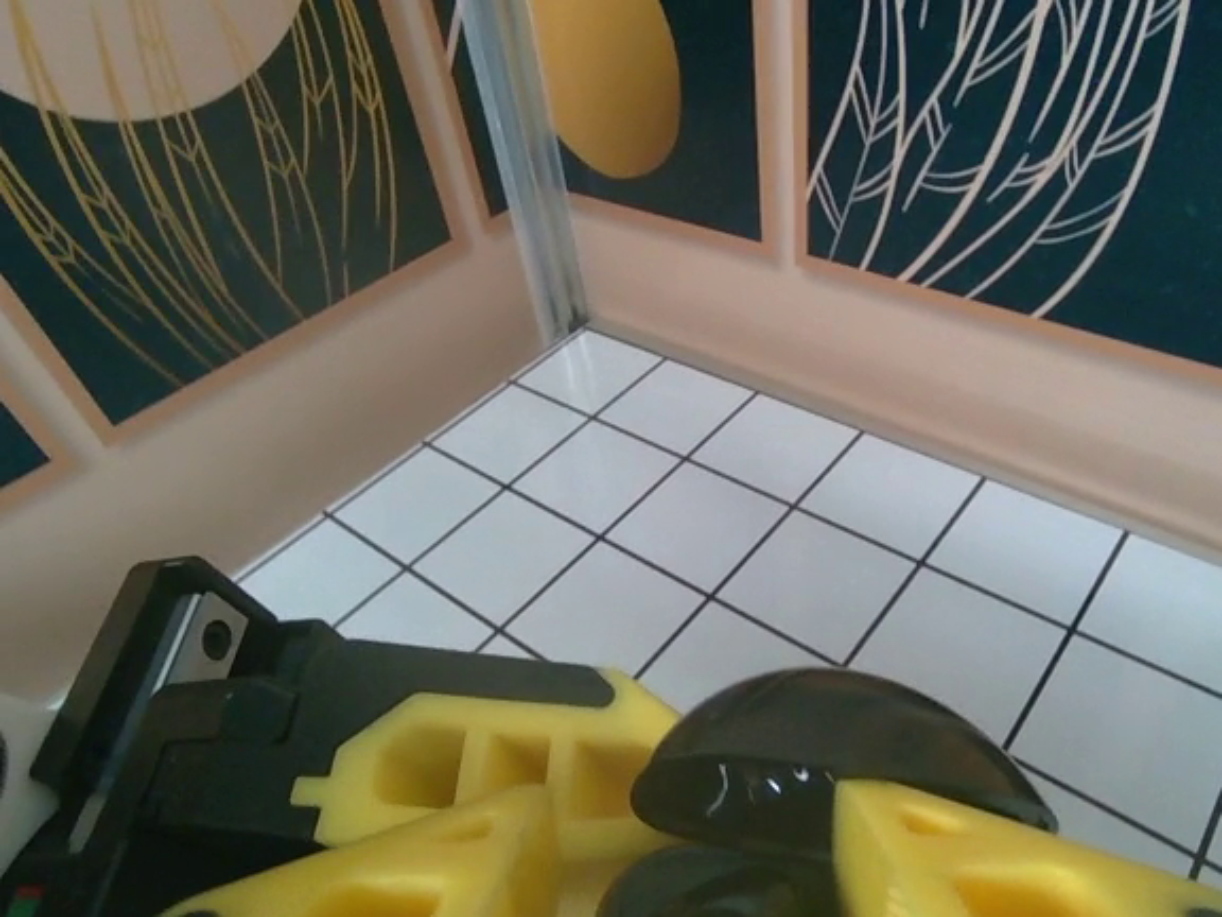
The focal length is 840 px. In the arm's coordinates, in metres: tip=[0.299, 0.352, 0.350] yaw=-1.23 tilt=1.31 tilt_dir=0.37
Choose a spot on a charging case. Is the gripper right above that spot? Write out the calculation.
Charging case: pixel (828, 769)
Spot straight below the gripper: (700, 844)
Offset right in the picture ≈ 0.014 m
Offset up in the picture ≈ 0.000 m
Picture right, in the arm's axes = (cos(yaw), sin(yaw)) = (cos(-1.23), sin(-1.23)) = (0.334, -0.942)
Picture up, in the arm's axes = (-sin(yaw), cos(yaw)) = (0.942, 0.334)
Move = offset right · picture right + offset up · picture up = 0.014 · (0.334, -0.942) + 0.000 · (0.942, 0.334) = (0.005, -0.013) m
Target = tip + move = (0.299, 0.352) + (0.005, -0.013) = (0.304, 0.339) m
Length of the move = √(0.005² + (-0.013)²) = 0.014 m
Lined up (within 0.02 m)? 0.014 < 0.02, so yes
